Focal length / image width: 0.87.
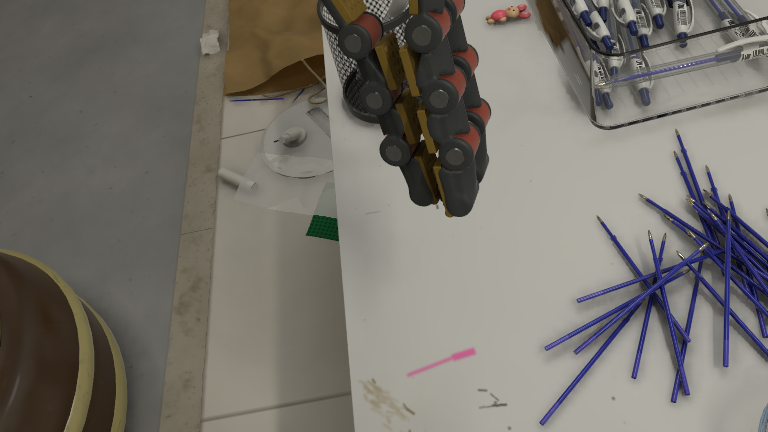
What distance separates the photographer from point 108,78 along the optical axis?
1.394m

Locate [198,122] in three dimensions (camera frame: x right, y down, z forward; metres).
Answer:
(-0.346, -0.174, 1.249)

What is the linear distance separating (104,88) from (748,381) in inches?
51.61

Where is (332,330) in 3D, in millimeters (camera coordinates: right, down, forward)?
(-71, 157, 922)

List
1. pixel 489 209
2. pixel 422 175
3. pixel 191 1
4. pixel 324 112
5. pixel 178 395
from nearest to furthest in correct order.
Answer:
pixel 422 175 → pixel 489 209 → pixel 178 395 → pixel 324 112 → pixel 191 1

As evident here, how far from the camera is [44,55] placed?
58.88 inches

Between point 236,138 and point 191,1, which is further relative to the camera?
point 191,1

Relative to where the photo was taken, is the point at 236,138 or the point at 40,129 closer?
the point at 236,138

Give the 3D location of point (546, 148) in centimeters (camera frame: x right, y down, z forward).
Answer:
(12.6, -5.2, 52.1)

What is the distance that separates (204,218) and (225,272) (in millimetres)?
123

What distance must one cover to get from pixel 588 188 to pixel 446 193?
0.775 feet

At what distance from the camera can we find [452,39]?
0.281 metres

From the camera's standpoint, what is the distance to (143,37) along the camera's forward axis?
4.806 ft

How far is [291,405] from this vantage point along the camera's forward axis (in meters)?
0.864

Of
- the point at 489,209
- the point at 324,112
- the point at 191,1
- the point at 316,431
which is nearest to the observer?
the point at 489,209

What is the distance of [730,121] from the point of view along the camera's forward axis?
0.503 m

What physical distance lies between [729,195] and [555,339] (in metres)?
0.163

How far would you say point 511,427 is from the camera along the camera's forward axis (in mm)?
393

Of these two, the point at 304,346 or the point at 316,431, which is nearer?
the point at 316,431

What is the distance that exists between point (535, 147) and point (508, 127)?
3.1 cm

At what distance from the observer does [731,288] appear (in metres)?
0.421

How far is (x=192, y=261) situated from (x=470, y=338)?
0.705 metres

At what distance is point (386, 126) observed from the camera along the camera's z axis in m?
0.296
